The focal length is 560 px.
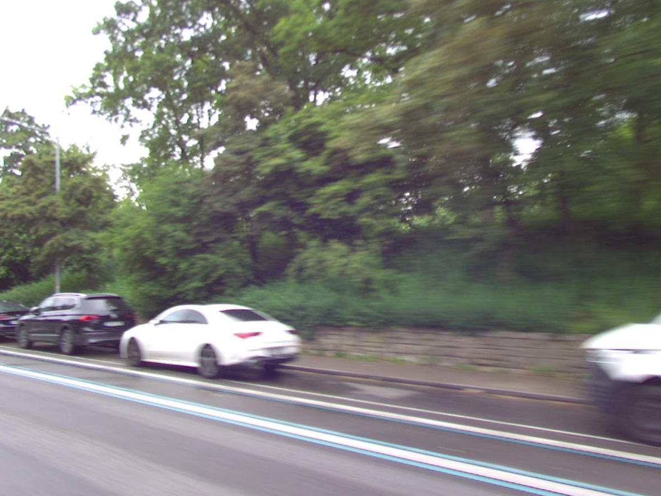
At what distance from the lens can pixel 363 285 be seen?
47.5 ft

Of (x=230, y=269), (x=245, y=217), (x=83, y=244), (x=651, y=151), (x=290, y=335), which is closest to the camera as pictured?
(x=290, y=335)

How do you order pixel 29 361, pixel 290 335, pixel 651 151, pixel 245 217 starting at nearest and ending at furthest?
pixel 290 335 < pixel 651 151 < pixel 29 361 < pixel 245 217

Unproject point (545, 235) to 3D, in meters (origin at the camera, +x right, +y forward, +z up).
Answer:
(5.66, 15.14, 0.30)

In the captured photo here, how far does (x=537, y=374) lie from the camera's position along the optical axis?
10907 millimetres

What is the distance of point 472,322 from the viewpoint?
1191 centimetres

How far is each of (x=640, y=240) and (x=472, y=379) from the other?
262 inches

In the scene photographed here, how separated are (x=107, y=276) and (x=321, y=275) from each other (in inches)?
562

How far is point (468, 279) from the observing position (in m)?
14.0

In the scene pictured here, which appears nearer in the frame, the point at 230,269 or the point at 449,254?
the point at 449,254

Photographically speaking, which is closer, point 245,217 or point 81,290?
point 245,217

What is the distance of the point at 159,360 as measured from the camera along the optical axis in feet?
38.9

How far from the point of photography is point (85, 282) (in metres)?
23.9

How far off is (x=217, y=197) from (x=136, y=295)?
5734 millimetres

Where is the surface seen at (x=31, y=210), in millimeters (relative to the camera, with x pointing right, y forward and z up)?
(-11912, 22240, 1453)

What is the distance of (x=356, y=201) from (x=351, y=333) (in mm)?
4112

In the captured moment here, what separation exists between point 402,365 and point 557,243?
18.7 feet

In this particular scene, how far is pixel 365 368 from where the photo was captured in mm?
11881

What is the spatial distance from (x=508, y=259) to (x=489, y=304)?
1.52m

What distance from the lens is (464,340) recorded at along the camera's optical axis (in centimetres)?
1203

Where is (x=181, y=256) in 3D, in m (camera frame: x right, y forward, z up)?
(-4.76, 17.99, -0.25)

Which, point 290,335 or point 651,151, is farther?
point 651,151

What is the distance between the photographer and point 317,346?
14.4 metres
